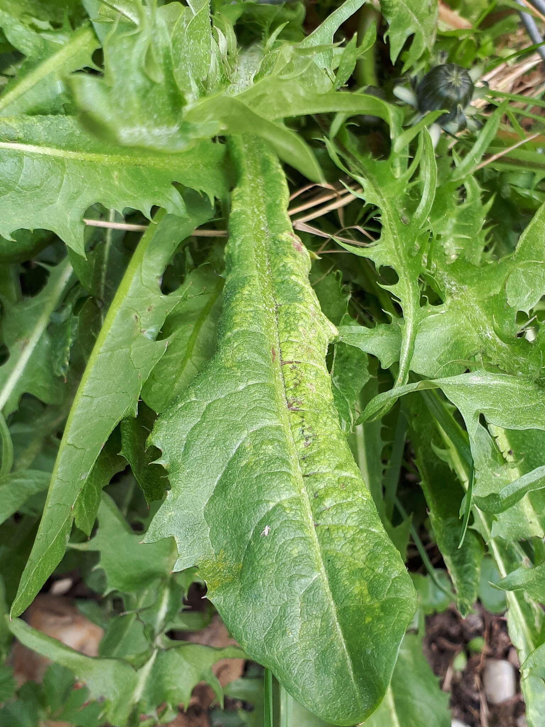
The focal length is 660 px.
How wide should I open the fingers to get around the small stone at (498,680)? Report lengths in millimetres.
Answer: Maybe 12 mm.
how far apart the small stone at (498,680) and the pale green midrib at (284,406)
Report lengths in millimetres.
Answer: They're about 165 mm apart.
